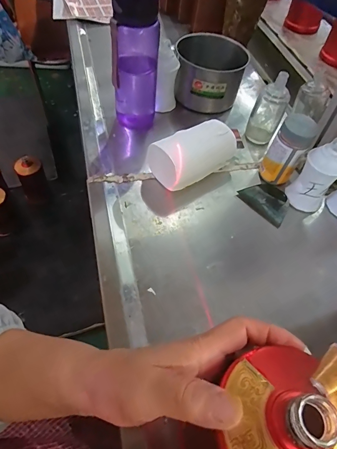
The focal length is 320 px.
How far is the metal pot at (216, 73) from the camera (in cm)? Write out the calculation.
Edge pixels: (211, 33), (211, 113)
True size ≈ 15.8 cm
Size in the image = 113 - 33 = 80 px
Depth = focal length × true size / size in the image = 320 × 15.8 / 80 = 63.2 cm
